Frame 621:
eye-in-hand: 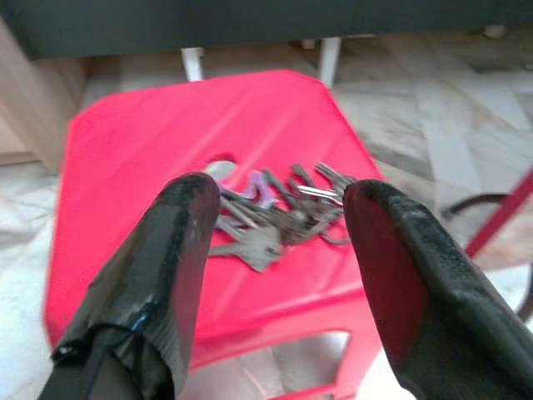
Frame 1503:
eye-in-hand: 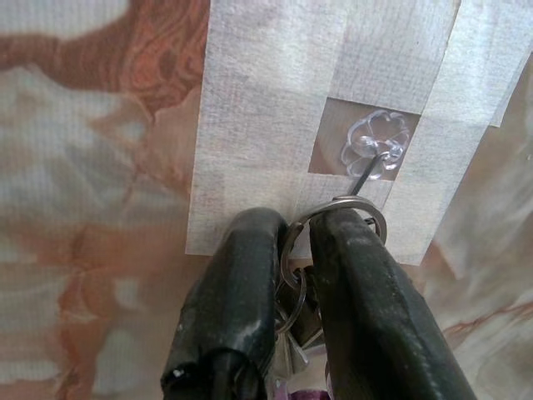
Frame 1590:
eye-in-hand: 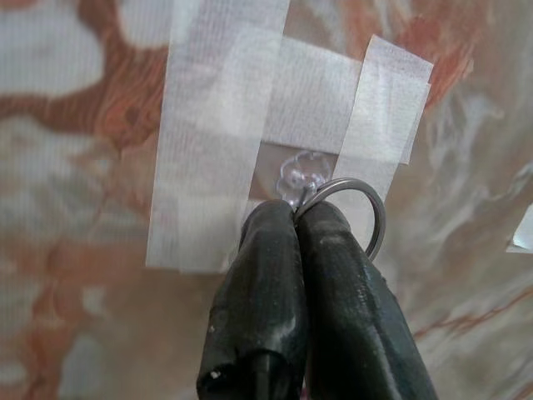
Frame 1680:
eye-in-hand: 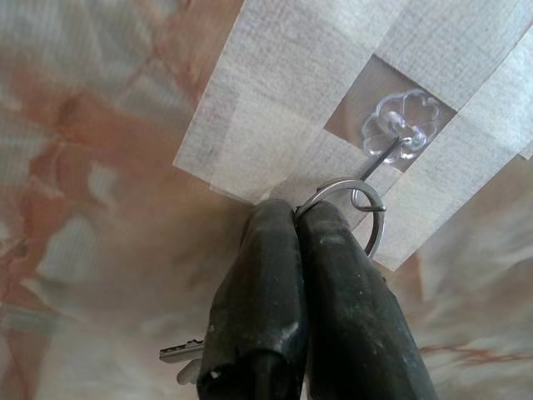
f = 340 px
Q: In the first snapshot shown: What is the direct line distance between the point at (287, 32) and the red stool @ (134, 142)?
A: approx 65.0 centimeters
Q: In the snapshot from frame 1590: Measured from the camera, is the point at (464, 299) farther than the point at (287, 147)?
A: Yes.
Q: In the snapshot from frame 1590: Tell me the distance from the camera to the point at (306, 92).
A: Its depth is about 11.4 centimeters.
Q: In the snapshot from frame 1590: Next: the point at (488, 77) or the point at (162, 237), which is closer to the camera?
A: Should be the point at (162, 237).
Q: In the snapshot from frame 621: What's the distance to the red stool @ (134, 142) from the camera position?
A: Looks like 29.8 centimeters.
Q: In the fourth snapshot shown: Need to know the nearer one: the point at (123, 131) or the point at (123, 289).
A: The point at (123, 131) is closer to the camera.
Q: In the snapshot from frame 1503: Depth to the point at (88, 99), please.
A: Looks like 7.7 centimeters.
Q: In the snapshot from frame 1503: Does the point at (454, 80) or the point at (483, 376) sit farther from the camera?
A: That's the point at (483, 376).
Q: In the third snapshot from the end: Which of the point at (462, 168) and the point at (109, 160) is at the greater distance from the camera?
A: The more distant is the point at (462, 168).
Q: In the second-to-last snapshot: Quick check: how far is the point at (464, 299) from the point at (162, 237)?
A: Close to 20.3 centimeters.
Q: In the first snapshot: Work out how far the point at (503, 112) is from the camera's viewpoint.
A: Maybe 102.8 centimeters.
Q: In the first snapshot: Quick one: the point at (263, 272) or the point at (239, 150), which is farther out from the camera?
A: I'd go with the point at (239, 150).
